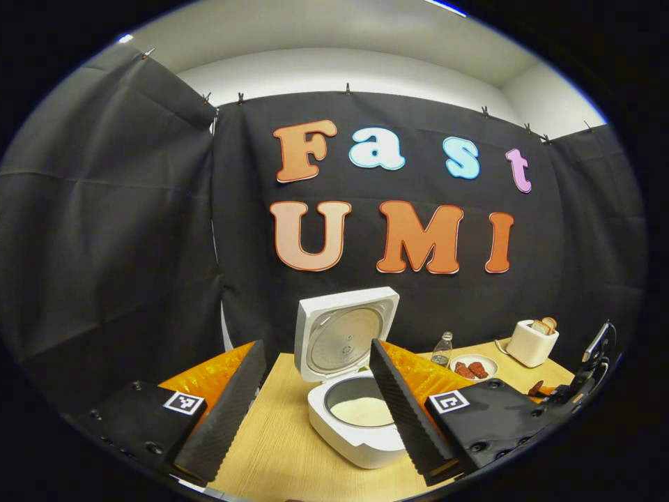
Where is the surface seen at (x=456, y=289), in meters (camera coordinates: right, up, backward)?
(0.523, -0.183, -0.837)

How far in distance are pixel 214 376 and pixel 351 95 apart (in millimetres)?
1166

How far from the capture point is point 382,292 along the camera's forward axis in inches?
18.08

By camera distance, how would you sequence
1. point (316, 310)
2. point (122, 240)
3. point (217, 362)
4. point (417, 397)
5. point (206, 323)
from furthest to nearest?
point (206, 323), point (122, 240), point (316, 310), point (217, 362), point (417, 397)

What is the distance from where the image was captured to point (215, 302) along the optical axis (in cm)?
84.6

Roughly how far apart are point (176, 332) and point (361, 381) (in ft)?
2.048

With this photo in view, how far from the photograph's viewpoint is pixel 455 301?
84.0cm

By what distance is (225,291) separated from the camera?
0.897m

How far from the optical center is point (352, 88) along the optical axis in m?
0.810

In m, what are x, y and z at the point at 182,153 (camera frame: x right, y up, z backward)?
(-0.578, 0.439, -0.633)

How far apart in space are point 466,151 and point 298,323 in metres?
1.031

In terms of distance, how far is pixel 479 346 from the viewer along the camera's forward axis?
2.533 ft

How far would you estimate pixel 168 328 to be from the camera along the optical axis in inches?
21.25

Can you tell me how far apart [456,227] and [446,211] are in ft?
0.283

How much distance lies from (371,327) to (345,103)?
1.018 metres

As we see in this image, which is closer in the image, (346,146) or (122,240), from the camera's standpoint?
(122,240)

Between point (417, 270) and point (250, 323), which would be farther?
point (250, 323)

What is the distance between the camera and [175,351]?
0.546m

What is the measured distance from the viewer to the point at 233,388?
0.081 m

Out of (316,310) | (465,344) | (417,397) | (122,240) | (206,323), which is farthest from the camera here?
(465,344)

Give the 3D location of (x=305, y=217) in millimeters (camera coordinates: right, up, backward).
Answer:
(-112, 151, -856)

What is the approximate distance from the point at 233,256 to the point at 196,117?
0.761 meters

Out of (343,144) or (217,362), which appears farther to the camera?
(343,144)
